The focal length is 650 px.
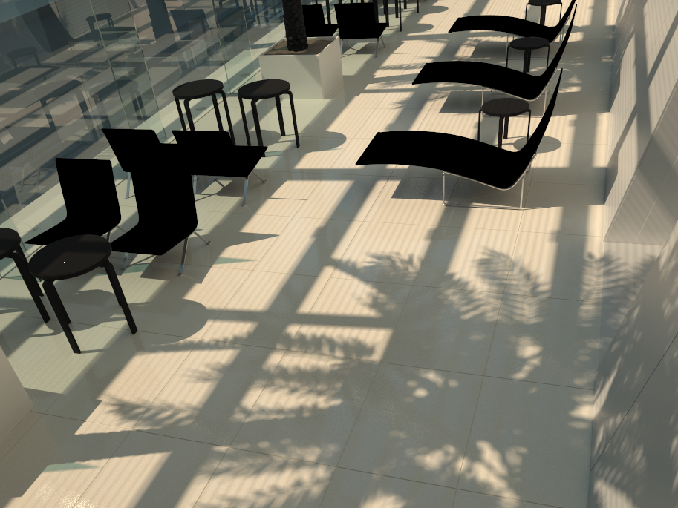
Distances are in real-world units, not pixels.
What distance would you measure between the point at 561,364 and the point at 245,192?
172 inches

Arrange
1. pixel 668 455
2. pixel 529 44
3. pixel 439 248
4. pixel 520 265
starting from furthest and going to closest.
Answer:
pixel 529 44 > pixel 439 248 > pixel 520 265 > pixel 668 455

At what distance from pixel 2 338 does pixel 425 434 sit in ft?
13.4

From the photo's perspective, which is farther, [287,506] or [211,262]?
[211,262]

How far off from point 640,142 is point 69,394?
547 cm

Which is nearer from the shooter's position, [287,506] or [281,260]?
[287,506]

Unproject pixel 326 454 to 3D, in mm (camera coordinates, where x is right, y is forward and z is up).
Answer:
(-89, 4332, -1377)

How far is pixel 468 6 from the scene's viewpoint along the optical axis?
49.3 ft

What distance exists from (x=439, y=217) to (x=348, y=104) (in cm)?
395

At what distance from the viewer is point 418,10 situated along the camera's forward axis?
14975 millimetres

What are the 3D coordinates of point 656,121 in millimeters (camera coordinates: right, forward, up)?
(2678, 5756, 1087)

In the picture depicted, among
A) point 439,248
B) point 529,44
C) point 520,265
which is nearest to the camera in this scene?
point 520,265

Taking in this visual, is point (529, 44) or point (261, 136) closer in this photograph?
point (261, 136)

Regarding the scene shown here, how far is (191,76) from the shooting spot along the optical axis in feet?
34.0

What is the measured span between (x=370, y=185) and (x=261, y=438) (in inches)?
163

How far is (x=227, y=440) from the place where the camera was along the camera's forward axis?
14.9ft

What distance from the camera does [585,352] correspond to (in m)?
4.99

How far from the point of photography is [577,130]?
873cm

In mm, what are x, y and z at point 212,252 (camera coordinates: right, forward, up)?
(-1339, 6975, 6)

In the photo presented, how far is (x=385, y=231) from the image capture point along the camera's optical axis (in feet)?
22.9

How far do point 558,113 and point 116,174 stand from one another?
19.5 feet

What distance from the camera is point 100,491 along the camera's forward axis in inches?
167

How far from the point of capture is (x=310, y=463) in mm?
4272
